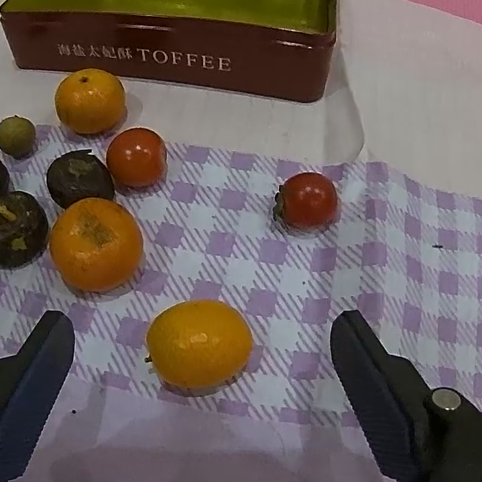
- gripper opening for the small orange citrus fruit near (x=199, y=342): 39 mm.
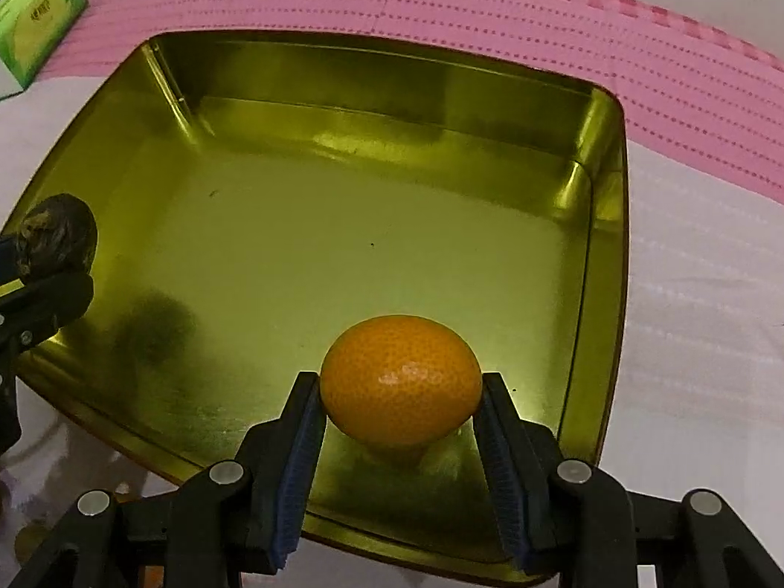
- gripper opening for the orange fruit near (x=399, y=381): 39 mm.
